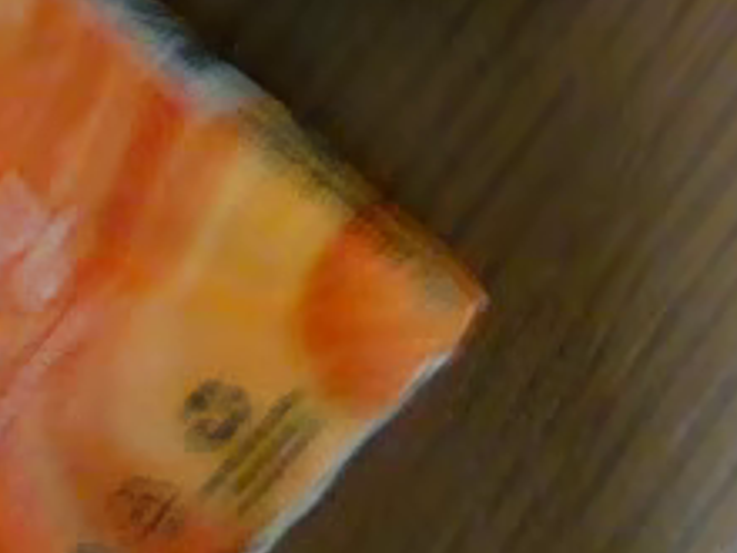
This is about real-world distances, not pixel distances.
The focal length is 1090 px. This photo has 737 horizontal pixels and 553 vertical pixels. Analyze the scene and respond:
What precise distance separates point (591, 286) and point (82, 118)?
0.164 ft

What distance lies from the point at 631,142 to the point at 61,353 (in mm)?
55

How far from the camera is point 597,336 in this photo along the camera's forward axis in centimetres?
10.7

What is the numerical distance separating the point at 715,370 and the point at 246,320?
4.5cm

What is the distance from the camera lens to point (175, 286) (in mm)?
89

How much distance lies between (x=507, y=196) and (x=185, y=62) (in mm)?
35

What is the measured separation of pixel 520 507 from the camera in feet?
0.359

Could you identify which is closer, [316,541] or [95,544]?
[95,544]

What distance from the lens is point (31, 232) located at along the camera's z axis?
9.0 cm

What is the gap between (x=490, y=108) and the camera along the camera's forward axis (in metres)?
0.106

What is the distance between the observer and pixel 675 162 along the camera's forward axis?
104 millimetres

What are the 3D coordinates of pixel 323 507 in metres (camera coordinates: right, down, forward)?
(-0.005, 0.024, 0.113)

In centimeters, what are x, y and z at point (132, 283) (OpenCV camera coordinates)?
(-2.0, 0.1, 9.0)

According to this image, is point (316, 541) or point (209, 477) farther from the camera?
point (316, 541)

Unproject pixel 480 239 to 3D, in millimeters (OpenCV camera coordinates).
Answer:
(10, -4, 108)

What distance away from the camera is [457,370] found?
10.9 cm

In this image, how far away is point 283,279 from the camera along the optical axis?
0.088 m

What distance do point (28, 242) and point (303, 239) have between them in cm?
2.4

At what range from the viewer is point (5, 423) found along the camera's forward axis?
92 millimetres

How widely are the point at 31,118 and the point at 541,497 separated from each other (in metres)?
0.060

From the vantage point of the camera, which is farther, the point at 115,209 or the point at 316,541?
the point at 316,541
